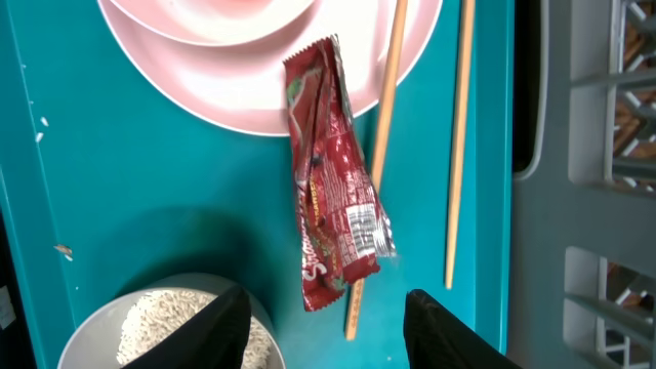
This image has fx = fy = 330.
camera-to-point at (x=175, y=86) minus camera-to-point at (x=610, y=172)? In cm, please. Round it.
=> 3 centimeters.
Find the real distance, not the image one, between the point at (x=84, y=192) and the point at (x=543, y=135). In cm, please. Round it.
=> 27 centimeters.
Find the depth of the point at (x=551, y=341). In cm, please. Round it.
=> 20 centimeters.
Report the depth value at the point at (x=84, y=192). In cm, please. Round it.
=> 20 centimeters.
